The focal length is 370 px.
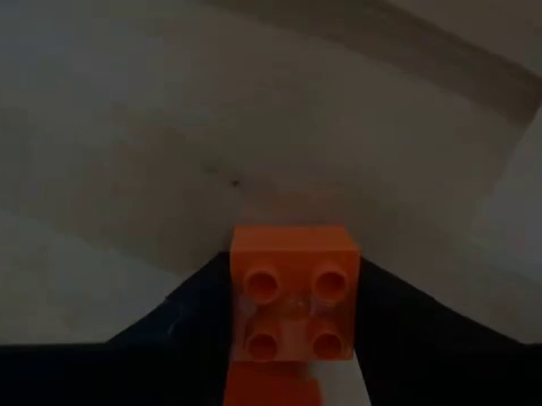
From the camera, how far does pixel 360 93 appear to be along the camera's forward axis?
101 millimetres

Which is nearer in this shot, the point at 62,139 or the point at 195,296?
the point at 195,296

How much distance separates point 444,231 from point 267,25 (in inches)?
3.07

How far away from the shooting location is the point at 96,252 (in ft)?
0.36

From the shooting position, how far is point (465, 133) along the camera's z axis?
0.341 feet

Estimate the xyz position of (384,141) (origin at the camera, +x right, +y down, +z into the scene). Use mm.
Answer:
(32, -17, 104)

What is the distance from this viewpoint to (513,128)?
0.10m

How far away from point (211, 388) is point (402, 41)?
0.314 feet

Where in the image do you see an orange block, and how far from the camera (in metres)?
(294, 292), 0.089 metres

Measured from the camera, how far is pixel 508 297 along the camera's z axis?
0.12 metres

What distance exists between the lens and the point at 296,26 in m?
0.10

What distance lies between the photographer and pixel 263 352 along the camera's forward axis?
3.58 inches

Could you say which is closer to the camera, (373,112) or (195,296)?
(195,296)

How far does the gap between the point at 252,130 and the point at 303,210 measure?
2.8cm

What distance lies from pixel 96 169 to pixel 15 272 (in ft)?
0.15

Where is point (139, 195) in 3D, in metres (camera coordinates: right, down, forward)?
(-0.039, -0.002, 0.107)

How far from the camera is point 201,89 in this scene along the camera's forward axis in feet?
0.33
